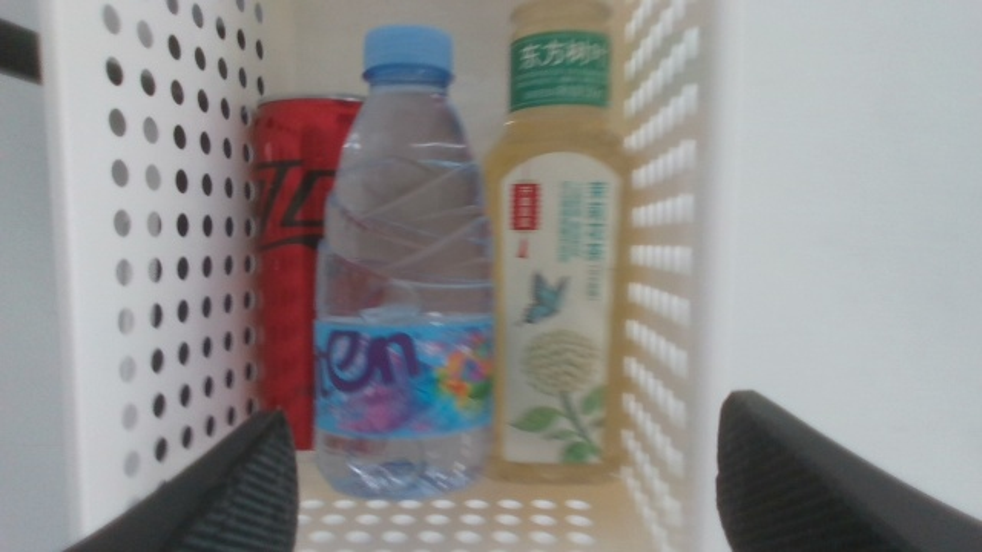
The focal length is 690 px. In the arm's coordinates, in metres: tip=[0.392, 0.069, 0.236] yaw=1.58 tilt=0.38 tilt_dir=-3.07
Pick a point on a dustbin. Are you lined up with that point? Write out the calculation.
Dustbin: at (92, 261)
Where the gripper would land: (514, 366)
Offset right in the picture ≈ -0.122 m
Offset up in the picture ≈ 0.040 m
Picture right, in the arm's axes = (cos(yaw), sin(yaw)) = (cos(1.58), sin(1.58)) = (-0.009, 1.000)
Picture up, in the arm's axes = (-sin(yaw), cos(yaw)) = (-1.000, -0.009)
Move = offset right × picture right + offset up × picture up = -0.122 × (-0.009, 1.000) + 0.040 × (-1.000, -0.009) = (-0.039, -0.122) m
Goal = tip + move = (0.392, 0.069) + (-0.039, -0.122) = (0.353, -0.053) m
Distance to move = √((-0.039)² + (-0.122)²) = 0.128 m
Lined up (within 0.02 m)? 0.128 ≥ 0.02, so no
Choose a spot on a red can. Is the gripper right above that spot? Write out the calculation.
Red can: at (289, 216)
Where the gripper would land: (514, 366)
Offset right in the picture ≈ -0.087 m
Offset up in the picture ≈ 0.059 m
Picture right, in the arm's axes = (cos(yaw), sin(yaw)) = (cos(1.58), sin(1.58)) = (-0.009, 1.000)
Picture up, in the arm's axes = (-sin(yaw), cos(yaw)) = (-1.000, -0.009)
Move = offset right × picture right + offset up × picture up = -0.087 × (-0.009, 1.000) + 0.059 × (-1.000, -0.009) = (-0.058, -0.088) m
Goal = tip + move = (0.392, 0.069) + (-0.058, -0.088) = (0.334, -0.019) m
Distance to move = √((-0.058)² + (-0.088)²) = 0.105 m
Lined up (within 0.02 m)? 0.105 ≥ 0.02, so no
